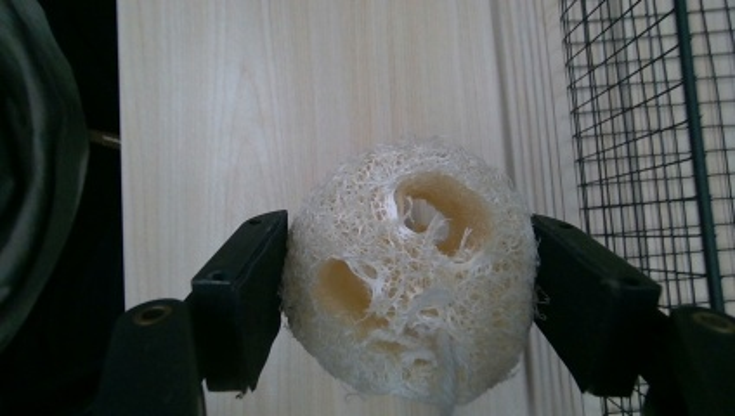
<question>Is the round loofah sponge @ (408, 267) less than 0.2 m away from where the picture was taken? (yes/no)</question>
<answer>Yes.</answer>
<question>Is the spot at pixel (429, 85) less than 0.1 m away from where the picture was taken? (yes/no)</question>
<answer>No.</answer>
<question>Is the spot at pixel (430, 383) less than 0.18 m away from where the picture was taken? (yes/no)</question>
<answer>Yes.</answer>
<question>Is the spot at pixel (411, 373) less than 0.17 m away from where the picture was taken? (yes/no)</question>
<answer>Yes.</answer>
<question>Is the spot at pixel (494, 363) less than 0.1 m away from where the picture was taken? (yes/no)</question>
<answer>Yes.</answer>
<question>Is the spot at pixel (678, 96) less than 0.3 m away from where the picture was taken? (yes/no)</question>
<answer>Yes.</answer>
